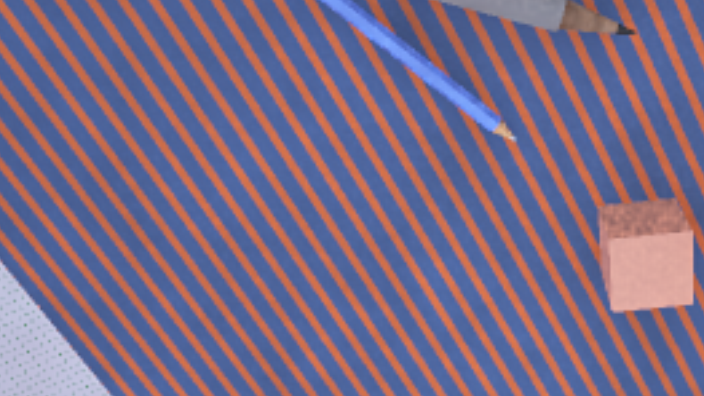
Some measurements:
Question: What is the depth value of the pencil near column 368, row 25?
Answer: 37.7cm

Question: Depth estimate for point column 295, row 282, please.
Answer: 43.8cm

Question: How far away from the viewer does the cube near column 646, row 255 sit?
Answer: 37.1cm

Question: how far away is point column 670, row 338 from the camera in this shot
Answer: 42.6cm

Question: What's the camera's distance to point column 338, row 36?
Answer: 38.9cm

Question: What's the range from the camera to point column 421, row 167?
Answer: 40.7cm

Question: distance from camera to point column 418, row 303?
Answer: 43.5cm

